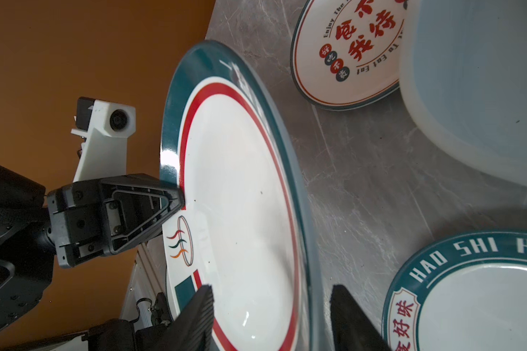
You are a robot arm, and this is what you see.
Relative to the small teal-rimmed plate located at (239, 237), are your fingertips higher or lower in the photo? In the photo, the fingertips appear lower than the small teal-rimmed plate located at (239, 237).
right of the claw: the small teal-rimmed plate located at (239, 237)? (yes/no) No.
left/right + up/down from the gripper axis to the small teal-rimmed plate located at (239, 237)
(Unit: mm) It's 18 mm to the left and 24 mm down in the gripper's frame.
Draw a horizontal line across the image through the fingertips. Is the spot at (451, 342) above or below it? In the image, the spot at (451, 342) is below the fingertips.
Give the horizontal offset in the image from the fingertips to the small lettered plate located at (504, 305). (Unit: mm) 168 mm to the right or so.
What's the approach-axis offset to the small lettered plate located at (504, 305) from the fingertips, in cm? 4.6 cm forward.
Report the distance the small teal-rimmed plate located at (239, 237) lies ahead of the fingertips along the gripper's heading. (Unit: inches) That'd be 2.2 in.
